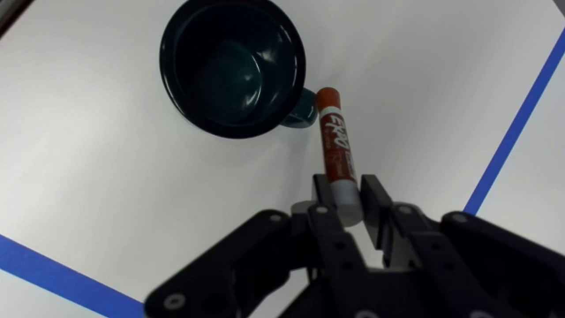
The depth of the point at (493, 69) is 17.2 inches.
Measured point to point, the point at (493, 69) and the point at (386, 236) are 16.4 inches apart.
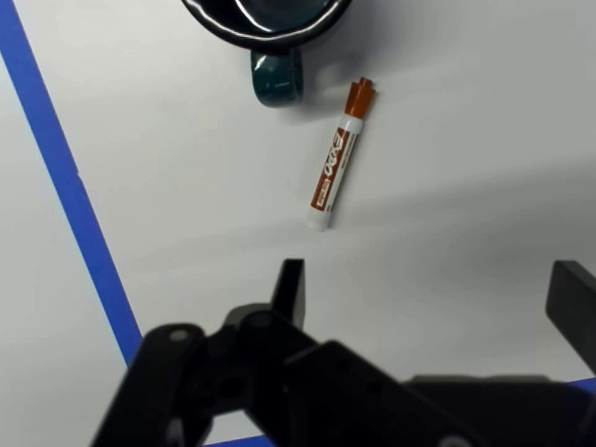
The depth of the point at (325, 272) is 15.4 inches.
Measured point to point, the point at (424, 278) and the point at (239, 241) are 6.4 inches apart.
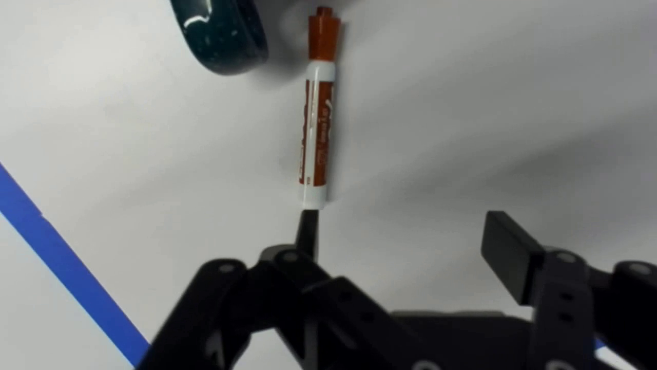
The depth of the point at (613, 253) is 11.2 inches.
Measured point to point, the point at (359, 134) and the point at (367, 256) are 3.7 inches apart.
